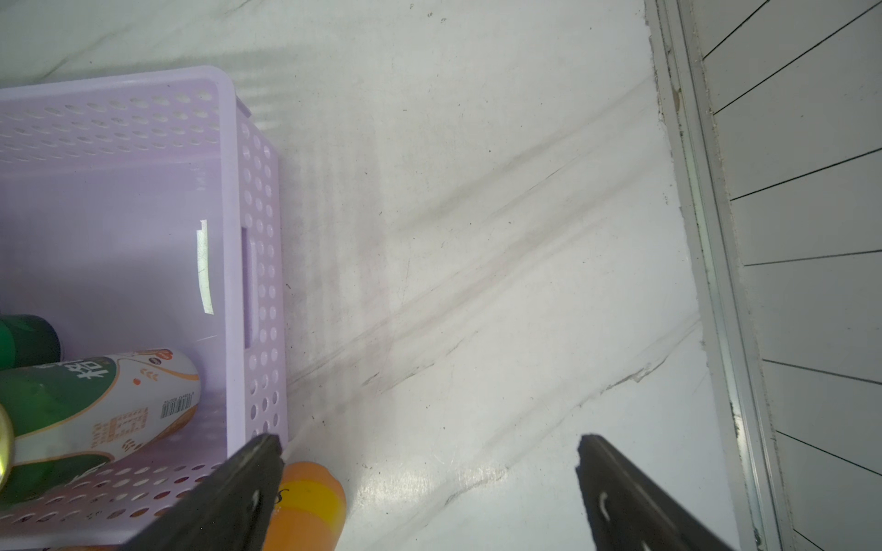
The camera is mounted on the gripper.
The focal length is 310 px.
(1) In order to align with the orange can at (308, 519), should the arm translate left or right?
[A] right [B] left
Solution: B
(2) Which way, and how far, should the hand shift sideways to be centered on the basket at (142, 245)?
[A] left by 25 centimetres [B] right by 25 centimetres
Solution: A
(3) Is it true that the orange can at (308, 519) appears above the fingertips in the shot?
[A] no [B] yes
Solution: A
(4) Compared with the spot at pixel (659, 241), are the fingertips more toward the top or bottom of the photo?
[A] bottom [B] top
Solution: A
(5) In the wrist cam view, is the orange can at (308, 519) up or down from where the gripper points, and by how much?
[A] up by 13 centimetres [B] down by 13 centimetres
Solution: B
